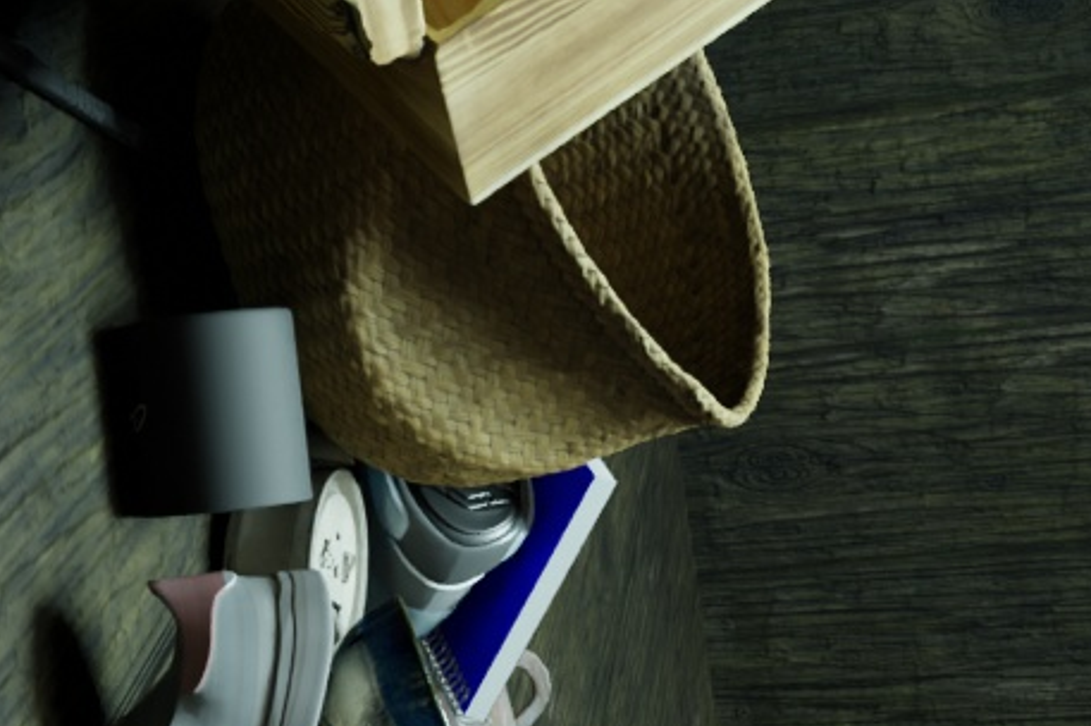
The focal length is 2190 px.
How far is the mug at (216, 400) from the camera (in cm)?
100.9
